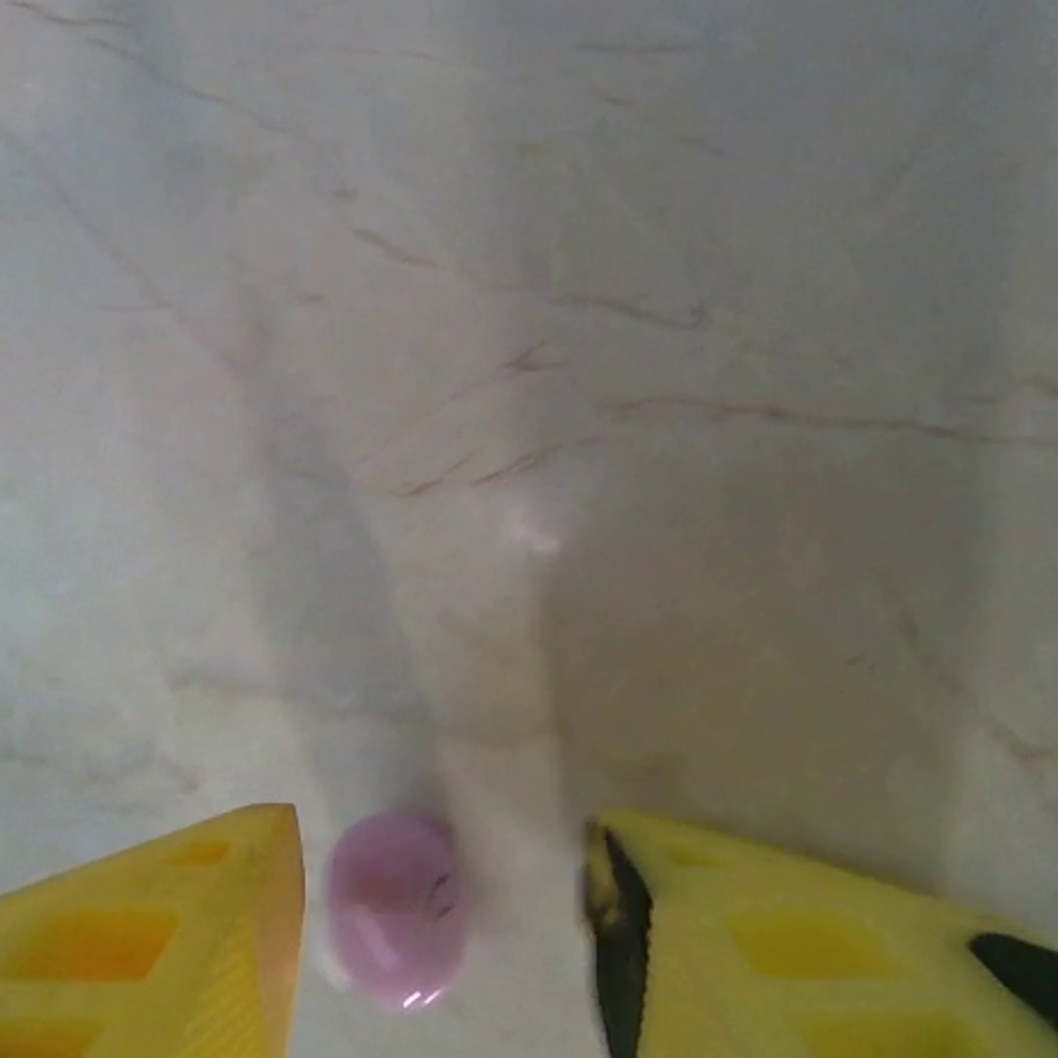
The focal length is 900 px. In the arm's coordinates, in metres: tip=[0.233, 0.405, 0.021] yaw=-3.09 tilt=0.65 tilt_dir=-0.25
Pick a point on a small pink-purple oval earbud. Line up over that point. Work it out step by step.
Small pink-purple oval earbud: at (393, 882)
Spot straight below the gripper: (489, 814)
Gap right in the image: about -0.009 m
Gap up in the image: about -0.010 m
Image right, in the arm's axes = (cos(yaw), sin(yaw)) = (cos(-3.09), sin(-3.09)) = (-0.999, -0.052)
Image up, in the arm's axes = (-sin(yaw), cos(yaw)) = (0.052, -0.999)
Move = gap right * image right + gap up * image up = -0.009 * (-0.999, -0.052) + (-0.010) * (0.052, -0.999) = (0.008, 0.010) m
Goal = tip + move = (0.233, 0.405) + (0.008, 0.010) = (0.241, 0.415) m
Distance to move = sqrt(0.008^2 + 0.010^2) = 0.013 m
Already lined up (within 0.02 m)? 0.013 < 0.02, so yes
